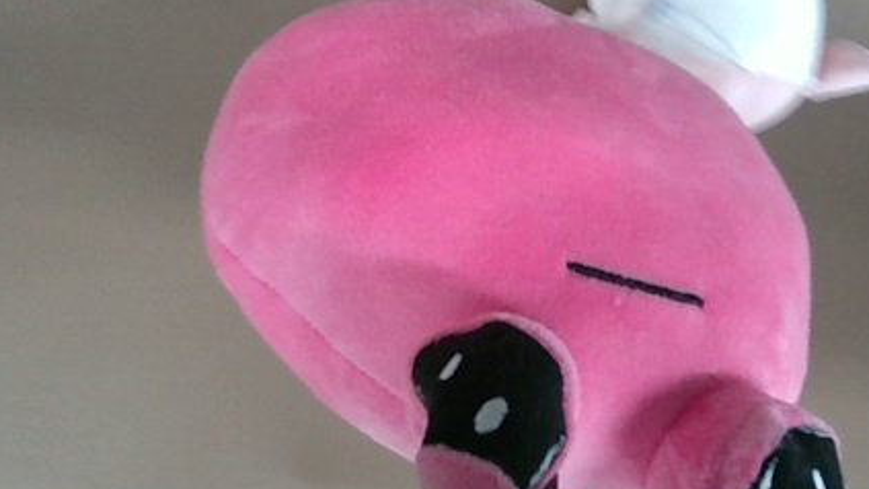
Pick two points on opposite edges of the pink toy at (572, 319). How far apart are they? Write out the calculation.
True size ≈ 13.0 cm
Edges: (295, 369), (809, 278)
Size in pixels = √((809 − 295)² + (369 − 278)²) = 522 px
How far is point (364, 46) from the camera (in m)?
0.192
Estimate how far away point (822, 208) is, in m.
0.580
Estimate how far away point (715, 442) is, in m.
0.169
